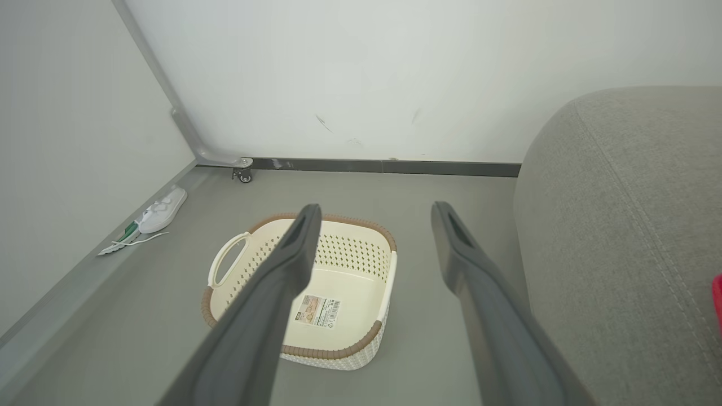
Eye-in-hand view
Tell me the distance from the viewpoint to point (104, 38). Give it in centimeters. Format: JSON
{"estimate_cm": 62.2}
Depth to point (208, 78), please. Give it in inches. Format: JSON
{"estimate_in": 29.9}
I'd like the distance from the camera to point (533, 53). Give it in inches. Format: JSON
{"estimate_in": 21.4}
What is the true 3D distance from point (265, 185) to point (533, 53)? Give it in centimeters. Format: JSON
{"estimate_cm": 77.7}
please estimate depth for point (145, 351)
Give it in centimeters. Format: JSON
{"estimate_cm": 53.5}
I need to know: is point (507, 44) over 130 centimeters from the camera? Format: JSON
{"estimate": false}
